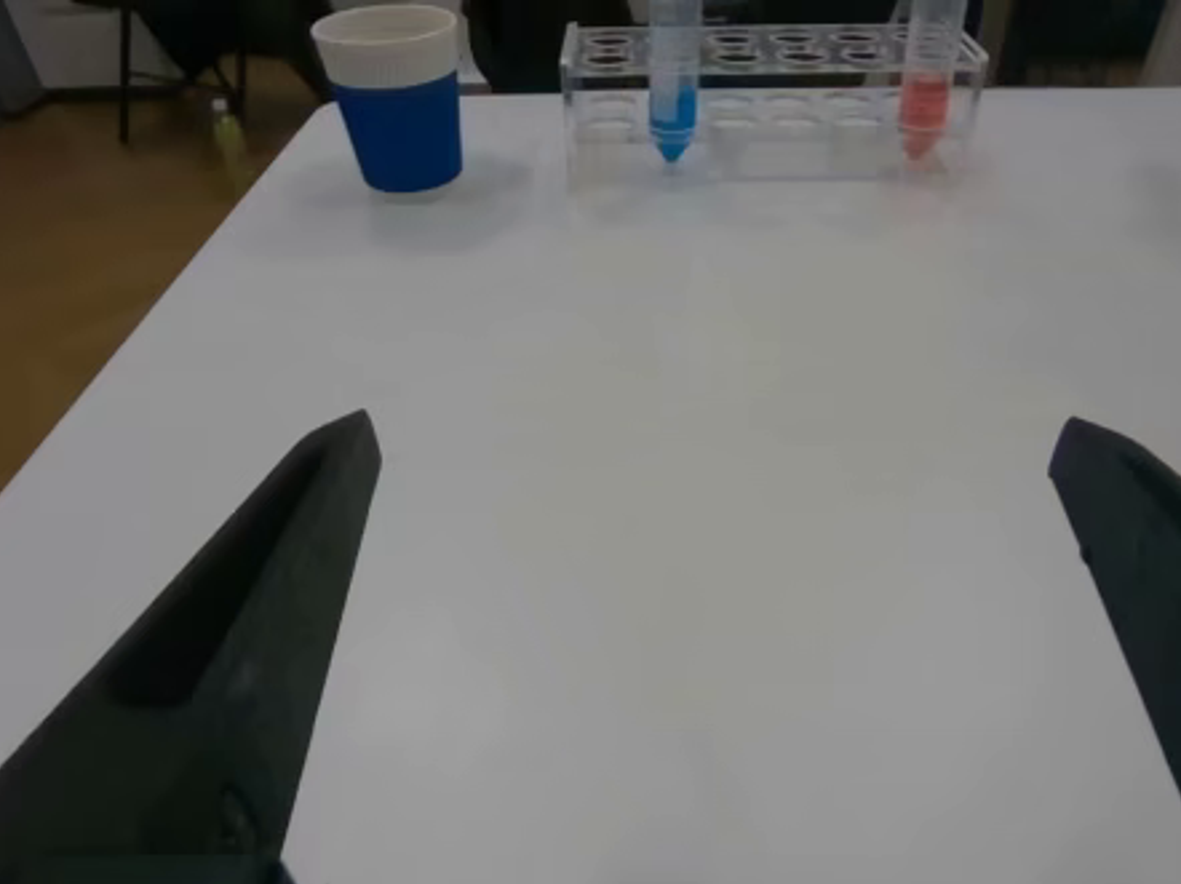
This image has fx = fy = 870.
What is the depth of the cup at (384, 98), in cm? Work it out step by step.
Actual span ≈ 6.6 cm
Edge pixels: (336, 100), (459, 97)
Span in pixels = √((459 − 336)² + (100 − 97)²) = 123 px
Distance from the camera = focal length × actual span / span in pixels = 870 × 6.6 / 123 = 46.7 cm
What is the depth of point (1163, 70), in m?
1.682
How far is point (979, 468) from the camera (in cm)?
32.8
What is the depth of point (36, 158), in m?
2.403
